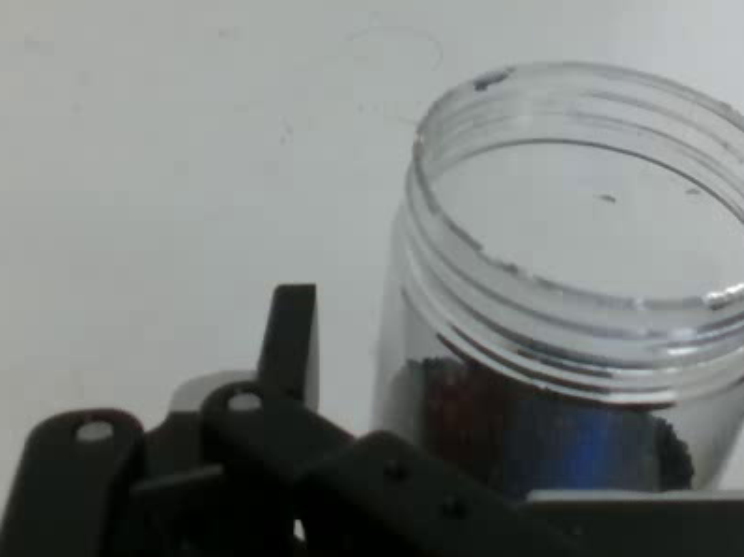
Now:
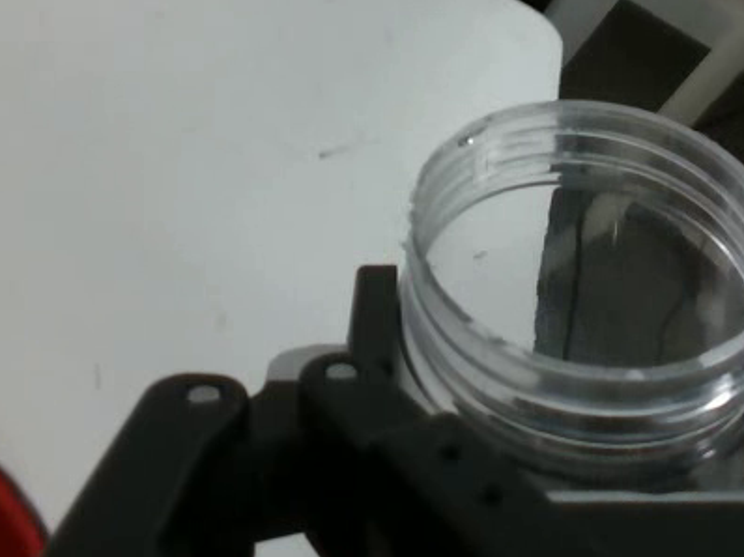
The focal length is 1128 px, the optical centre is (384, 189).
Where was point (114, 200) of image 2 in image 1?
[200, 239]
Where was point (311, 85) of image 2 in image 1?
[428, 49]
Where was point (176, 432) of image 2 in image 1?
on the gripper
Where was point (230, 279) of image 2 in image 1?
[375, 290]
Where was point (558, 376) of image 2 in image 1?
moved
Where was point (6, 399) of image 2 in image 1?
hidden
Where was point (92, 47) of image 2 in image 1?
[145, 84]
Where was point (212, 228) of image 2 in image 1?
[336, 238]
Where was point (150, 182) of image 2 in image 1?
[243, 206]
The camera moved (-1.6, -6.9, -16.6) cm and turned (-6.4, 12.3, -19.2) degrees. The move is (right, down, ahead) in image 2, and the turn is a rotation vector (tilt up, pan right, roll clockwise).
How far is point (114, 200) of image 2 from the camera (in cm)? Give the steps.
Match in image 1: (200, 239)
Lens distortion: small
Corrected for the turn = (200, 239) rotated by (6.4, -12.3, 19.2) degrees = (-44, 4)
Shift in y = 4 - 200 = -196 px
Pixels from centre = 4 - 189 = -185 px
Depth = (focal length * move down - pixels from centre * move ahead) / shift = (1128 * (-6.9) - (-185) * (-16.6)) / (-196) = (-7783.2 - 3071) / (-196) = -10854.2 / (-196) = 55.4 cm
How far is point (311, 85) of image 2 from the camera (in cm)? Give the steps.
Match in image 1: (428, 49)
Lens distortion: small
Corrected for the turn = (428, 49) rotated by (6.4, -12.3, 19.2) degrees = (254, -99)
Shift in y = -99 - 85 = -184 px
Pixels from centre = -99 - 189 = -288 px
Depth = (focal length * move down - pixels from centre * move ahead) / shift = (1128 * (-6.9) - (-288) * (-16.6)) / (-184) = (-7783.2 - 4780.8) / (-184) = -12564 / (-184) = 68.3 cm
